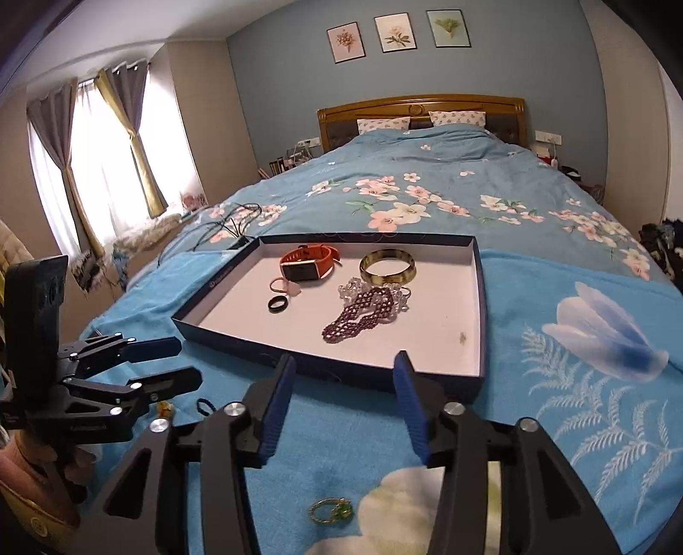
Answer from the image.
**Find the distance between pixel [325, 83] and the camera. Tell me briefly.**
Somewhere near 181.6cm.

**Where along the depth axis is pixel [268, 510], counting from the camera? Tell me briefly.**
Maybe 11.5cm.

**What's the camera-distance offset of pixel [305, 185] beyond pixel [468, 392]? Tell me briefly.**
Roughly 87.2cm farther from the camera.

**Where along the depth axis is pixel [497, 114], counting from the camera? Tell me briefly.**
Looks like 136.5cm.

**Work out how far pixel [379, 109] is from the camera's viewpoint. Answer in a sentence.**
It's 175.7cm away.

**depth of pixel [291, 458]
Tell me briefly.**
Looks like 14.4cm.

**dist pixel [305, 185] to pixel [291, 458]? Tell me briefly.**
Somewhere around 104.4cm.

